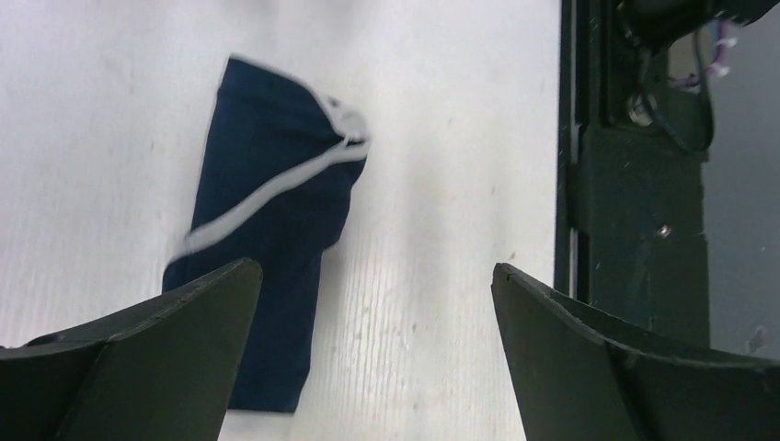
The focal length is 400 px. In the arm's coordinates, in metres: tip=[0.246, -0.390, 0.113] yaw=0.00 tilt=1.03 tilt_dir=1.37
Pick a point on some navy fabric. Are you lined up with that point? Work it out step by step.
Navy fabric: at (271, 130)
Spot straight below the gripper: (327, 269)
Error right in the image ≈ -0.037 m
Error up in the image ≈ 0.080 m
Image right, in the arm's axes = (cos(yaw), sin(yaw)) = (cos(0.00), sin(0.00)) = (1.000, 0.000)
Image up, in the arm's axes = (-sin(yaw), cos(yaw)) = (0.000, 1.000)
Move = error right * image right + error up * image up = -0.037 * (1.000, 0.000) + 0.080 * (0.000, 1.000) = (-0.037, 0.080) m
Goal = tip + move = (0.246, -0.390) + (-0.037, 0.080) = (0.209, -0.310) m
Distance to move = sqrt((-0.037)^2 + 0.080^2) = 0.088 m
Lined up (within 0.02 m)? 0.088 >= 0.02, so no
